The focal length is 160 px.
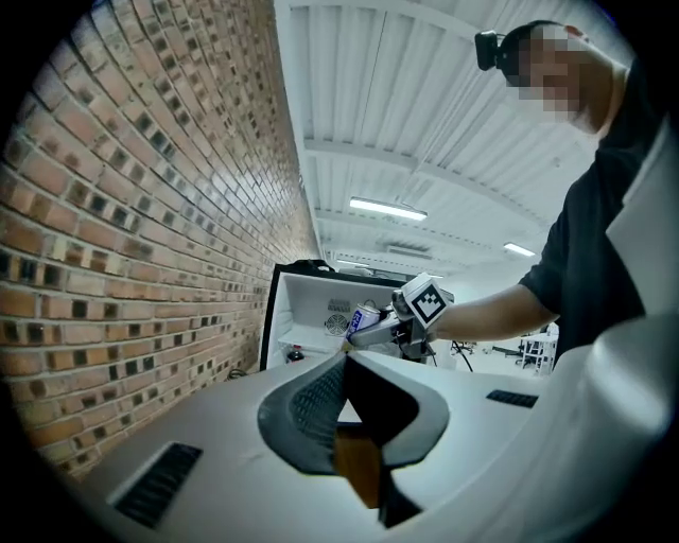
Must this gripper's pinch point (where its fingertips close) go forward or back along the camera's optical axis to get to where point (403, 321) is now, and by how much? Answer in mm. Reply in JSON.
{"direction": "forward", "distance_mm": 156}

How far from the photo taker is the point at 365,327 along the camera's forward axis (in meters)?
0.296

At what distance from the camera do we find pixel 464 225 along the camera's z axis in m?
2.874

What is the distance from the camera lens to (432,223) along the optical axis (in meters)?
3.127

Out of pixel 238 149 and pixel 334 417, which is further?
pixel 238 149

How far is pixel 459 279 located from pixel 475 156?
4667 millimetres

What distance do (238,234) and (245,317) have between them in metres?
0.584

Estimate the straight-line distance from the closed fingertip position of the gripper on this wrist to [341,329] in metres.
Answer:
0.541

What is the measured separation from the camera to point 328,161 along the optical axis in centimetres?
201.0

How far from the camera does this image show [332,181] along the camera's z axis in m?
2.437

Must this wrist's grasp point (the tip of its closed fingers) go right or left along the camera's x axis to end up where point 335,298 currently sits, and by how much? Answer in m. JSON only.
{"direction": "left", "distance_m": 0.036}

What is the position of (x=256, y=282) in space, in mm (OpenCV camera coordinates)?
(-658, 108, 1131)

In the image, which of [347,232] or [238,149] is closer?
[238,149]

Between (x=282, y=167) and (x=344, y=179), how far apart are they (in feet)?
4.643

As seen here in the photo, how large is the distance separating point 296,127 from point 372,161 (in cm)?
96.2

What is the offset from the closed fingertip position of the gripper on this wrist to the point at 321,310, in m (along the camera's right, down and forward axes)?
(-0.092, 0.117, 0.526)

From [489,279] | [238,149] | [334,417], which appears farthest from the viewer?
[489,279]

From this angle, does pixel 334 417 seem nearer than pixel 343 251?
Yes

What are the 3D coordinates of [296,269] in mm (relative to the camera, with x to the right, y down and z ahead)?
(-134, 4, 454)

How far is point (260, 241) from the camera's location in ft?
3.606

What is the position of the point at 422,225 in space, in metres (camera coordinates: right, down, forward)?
(1.797, -0.971, 3.316)

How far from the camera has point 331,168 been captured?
6.993 feet

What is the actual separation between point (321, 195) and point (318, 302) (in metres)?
2.705

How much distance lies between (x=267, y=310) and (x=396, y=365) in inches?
16.62

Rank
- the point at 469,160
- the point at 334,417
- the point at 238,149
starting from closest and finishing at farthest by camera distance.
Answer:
the point at 334,417 < the point at 238,149 < the point at 469,160

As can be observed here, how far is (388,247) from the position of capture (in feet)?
14.088

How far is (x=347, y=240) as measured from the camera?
4374mm
